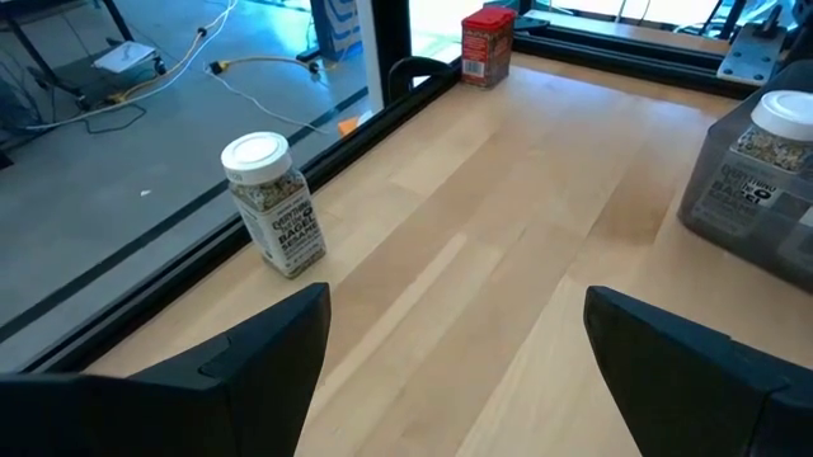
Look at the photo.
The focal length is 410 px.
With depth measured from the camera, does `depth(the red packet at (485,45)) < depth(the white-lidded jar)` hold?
no
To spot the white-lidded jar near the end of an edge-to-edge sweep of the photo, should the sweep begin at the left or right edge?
right
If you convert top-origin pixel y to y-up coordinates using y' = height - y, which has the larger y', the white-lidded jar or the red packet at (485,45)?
the red packet
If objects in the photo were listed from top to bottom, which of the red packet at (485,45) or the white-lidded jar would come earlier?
the red packet
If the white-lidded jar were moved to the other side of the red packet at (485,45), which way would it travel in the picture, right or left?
right
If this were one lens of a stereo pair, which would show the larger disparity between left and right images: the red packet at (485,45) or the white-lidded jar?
the white-lidded jar
